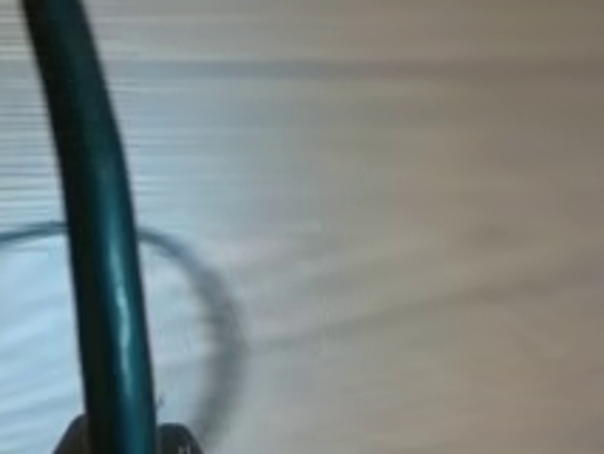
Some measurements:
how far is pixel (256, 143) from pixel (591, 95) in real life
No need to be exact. My estimate is 0.21 metres.
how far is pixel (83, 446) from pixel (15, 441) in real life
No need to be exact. My estimate is 0.34 metres.
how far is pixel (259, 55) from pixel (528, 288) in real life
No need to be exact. My estimate is 0.19 metres.
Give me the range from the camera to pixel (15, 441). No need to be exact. 0.40 metres.
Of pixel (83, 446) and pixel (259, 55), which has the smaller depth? Pixel (83, 446) is closer.
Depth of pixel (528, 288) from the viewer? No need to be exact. 0.52 metres.
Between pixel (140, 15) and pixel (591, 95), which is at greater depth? Pixel (591, 95) is the more distant one.
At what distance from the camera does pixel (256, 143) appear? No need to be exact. 0.47 metres, roughly.
